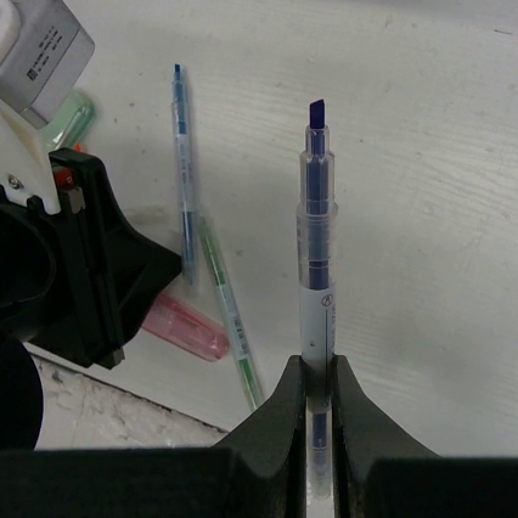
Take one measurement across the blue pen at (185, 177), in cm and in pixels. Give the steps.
Actual span: about 14.2 cm
Edges: (178, 64), (193, 288)
Span in the image = sqrt((193 - 178)^2 + (288 - 64)^2) = 225 px
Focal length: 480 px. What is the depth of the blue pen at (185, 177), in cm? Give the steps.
Depth = focal length * actual span / span in the image = 480 * 14.2 / 225 = 30.3 cm
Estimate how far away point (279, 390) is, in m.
0.112
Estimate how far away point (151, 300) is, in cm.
28.1
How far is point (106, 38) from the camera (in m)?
0.311
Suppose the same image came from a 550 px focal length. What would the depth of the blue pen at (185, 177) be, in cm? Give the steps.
Depth = focal length * actual span / span in the image = 550 * 14.2 / 225 = 34.7 cm
